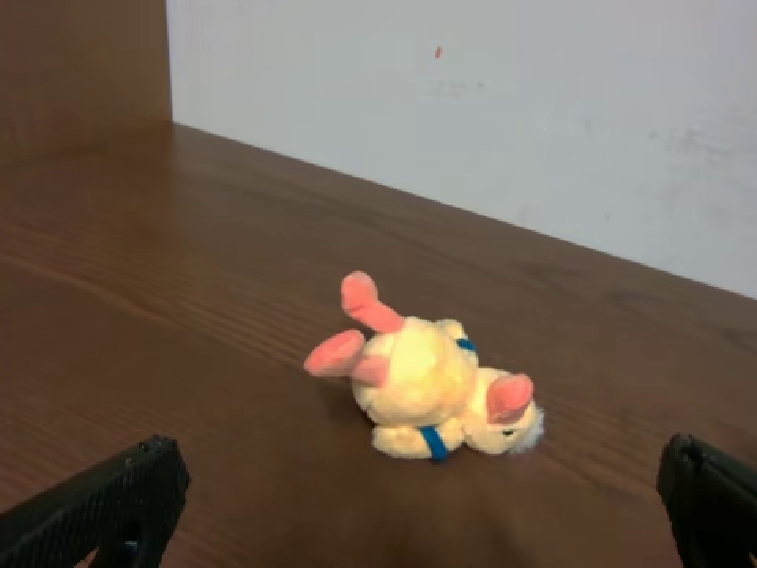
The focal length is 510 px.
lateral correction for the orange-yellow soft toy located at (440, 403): right
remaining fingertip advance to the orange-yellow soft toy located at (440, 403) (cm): 15.2
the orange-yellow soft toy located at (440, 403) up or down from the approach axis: down
